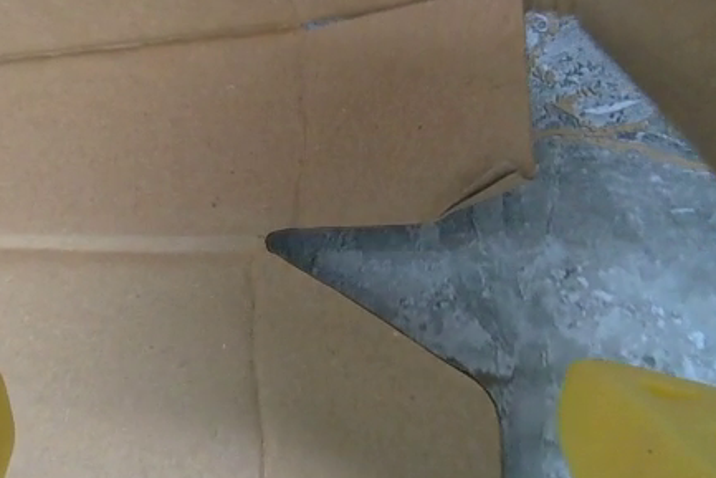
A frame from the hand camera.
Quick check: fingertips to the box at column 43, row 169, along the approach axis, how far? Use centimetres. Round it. 10
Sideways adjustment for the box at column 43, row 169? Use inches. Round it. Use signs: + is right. -3
